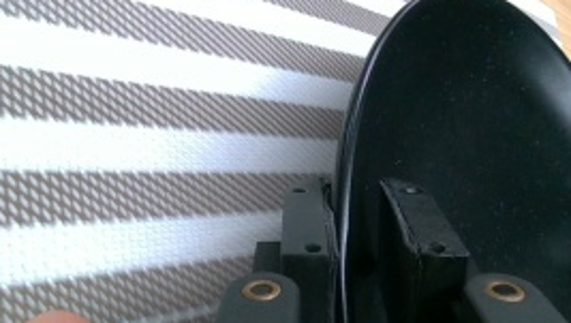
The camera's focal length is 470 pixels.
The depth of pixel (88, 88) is 4.3in.
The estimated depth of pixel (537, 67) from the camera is 7.9in.
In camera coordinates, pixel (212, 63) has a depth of 5.2in.
